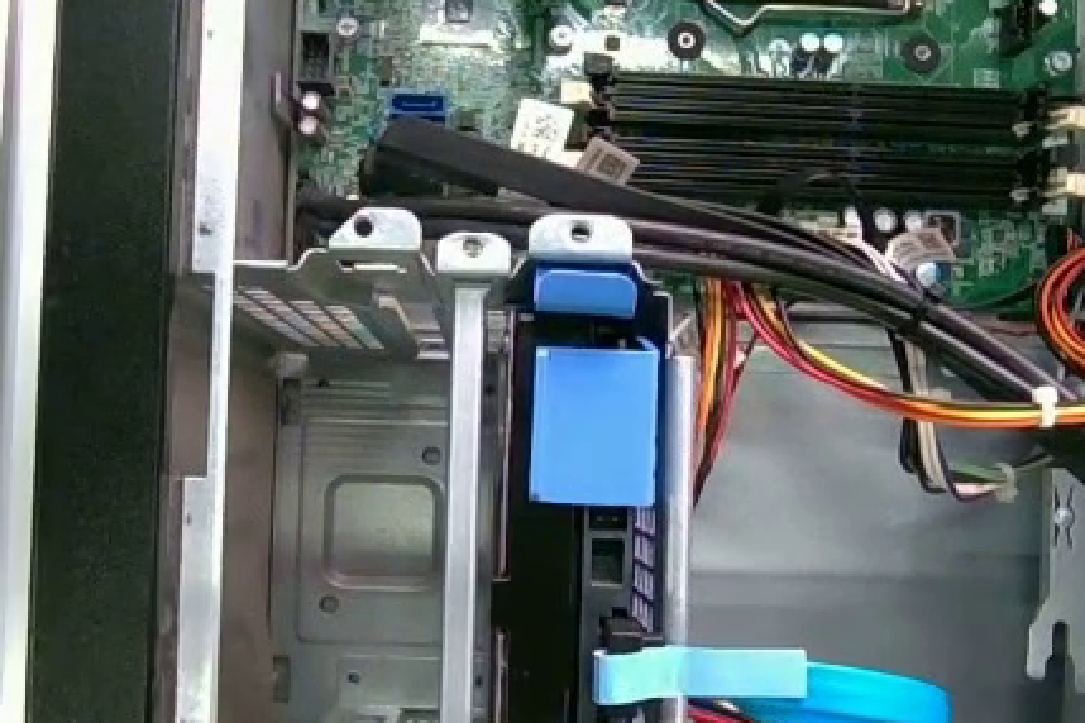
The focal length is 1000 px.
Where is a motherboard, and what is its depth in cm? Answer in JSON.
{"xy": [810, 16], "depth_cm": 31.1}
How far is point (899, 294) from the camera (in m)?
0.247
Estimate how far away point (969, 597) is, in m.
0.324
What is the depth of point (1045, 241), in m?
0.311
